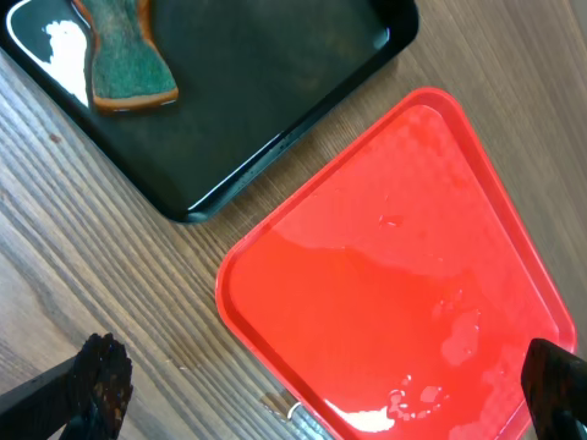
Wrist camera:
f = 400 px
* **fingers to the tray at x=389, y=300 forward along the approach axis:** 245 millimetres
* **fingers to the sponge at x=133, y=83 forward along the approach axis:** 196 millimetres
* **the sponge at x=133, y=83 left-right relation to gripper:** left
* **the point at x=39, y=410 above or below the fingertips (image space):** below
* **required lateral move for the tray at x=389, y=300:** right
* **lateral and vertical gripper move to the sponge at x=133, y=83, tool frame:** left: 123 millimetres, up: 40 millimetres
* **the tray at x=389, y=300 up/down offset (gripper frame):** down: 168 millimetres
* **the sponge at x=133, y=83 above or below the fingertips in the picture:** above
